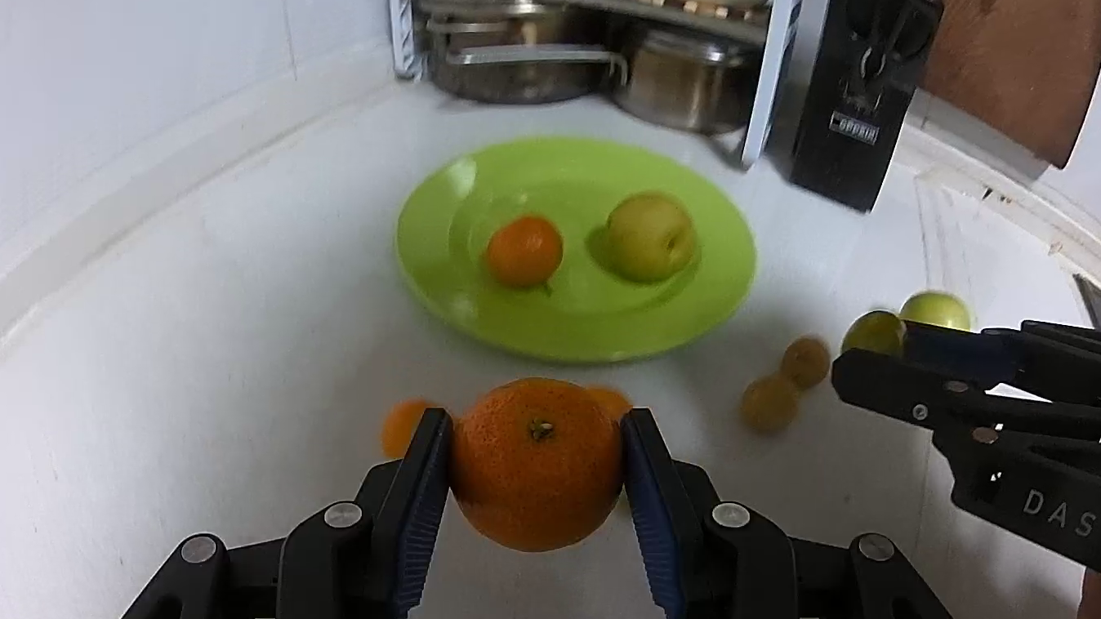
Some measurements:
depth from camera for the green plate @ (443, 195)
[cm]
33.1 cm from the camera.

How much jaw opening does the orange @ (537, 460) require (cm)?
It's about 3.8 cm across.

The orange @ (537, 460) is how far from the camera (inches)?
Depth: 3.9 in.

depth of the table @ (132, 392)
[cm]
That's 21.8 cm.

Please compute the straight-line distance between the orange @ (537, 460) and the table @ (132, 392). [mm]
Just about 264 mm.

